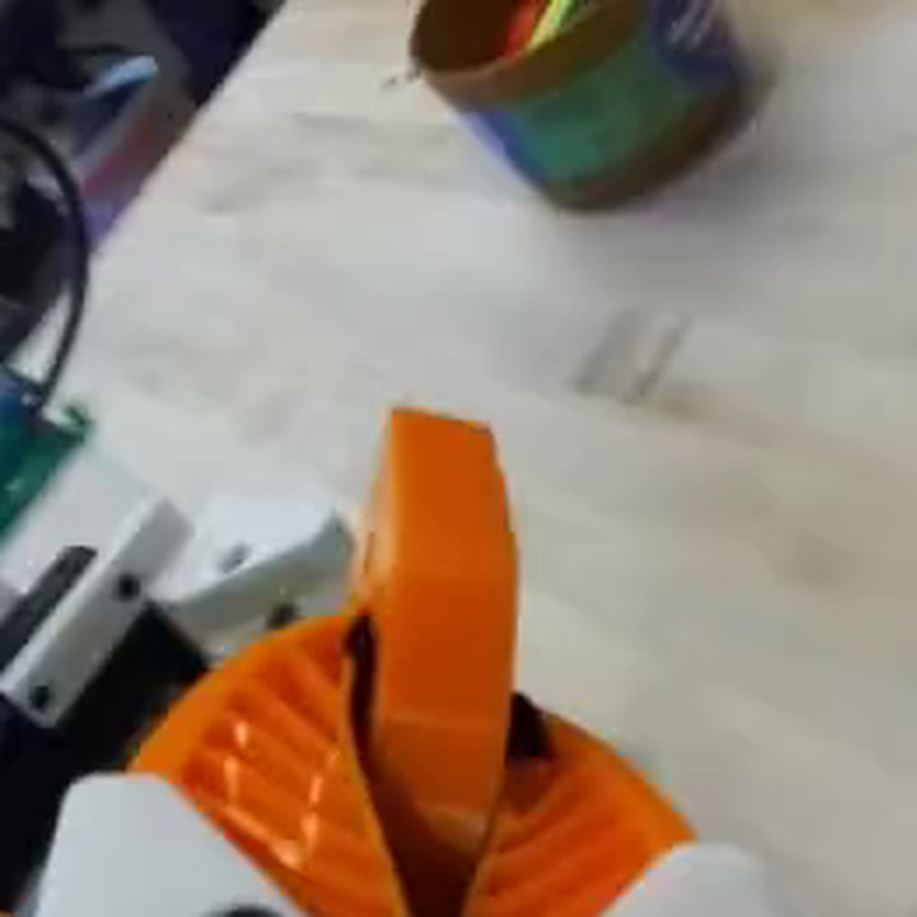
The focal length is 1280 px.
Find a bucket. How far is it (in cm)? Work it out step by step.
Position in the image: (607, 103)
Endpoints: (453, 103), (750, 103)
Size in the image = 750 − 453 = 297 px
Physical size ≈ 14.0 cm
Distance = focal length × physical size / size in the image = 1280 × 14.0 / 297 = 60.3 cm
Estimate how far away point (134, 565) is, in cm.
36.0
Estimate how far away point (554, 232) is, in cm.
63.0
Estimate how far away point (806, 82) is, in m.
0.57
